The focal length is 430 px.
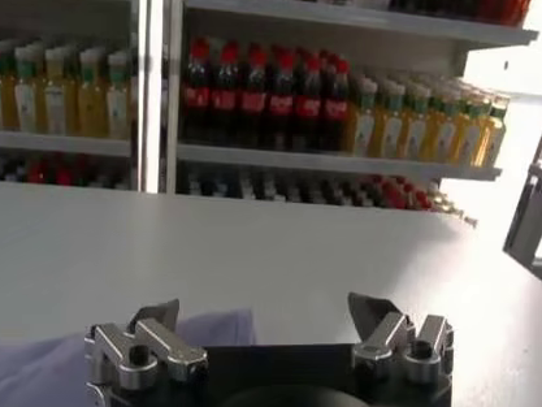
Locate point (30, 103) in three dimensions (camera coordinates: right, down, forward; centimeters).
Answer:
(-58.3, -24.2, 100.9)

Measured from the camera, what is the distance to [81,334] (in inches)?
11.82

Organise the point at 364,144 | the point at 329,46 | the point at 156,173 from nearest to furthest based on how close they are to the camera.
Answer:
the point at 156,173 → the point at 364,144 → the point at 329,46

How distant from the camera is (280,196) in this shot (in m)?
1.16

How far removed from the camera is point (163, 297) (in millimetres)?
355

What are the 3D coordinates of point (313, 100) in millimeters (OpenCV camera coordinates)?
(107, -258, 1085)

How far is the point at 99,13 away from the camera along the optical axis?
124.6 centimetres

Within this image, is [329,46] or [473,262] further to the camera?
[329,46]

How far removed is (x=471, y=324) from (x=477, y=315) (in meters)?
0.02

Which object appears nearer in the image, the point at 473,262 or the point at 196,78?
the point at 473,262

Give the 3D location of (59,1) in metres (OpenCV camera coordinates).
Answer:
(-0.619, -0.587, 1.222)

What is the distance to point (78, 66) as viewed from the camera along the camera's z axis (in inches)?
41.62

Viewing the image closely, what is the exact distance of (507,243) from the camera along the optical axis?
115.5 cm

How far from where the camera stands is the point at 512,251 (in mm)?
1118

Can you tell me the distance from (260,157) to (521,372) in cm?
83.4

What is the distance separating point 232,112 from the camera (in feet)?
3.54

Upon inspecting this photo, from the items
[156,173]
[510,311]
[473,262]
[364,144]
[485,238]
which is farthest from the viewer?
[364,144]

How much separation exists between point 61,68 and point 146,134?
28.2cm

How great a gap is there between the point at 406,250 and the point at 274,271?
0.575ft

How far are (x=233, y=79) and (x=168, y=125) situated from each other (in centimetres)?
20.5

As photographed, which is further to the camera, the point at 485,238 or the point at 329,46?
the point at 329,46

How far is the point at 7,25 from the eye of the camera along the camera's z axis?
4.036ft

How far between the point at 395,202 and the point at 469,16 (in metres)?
0.51
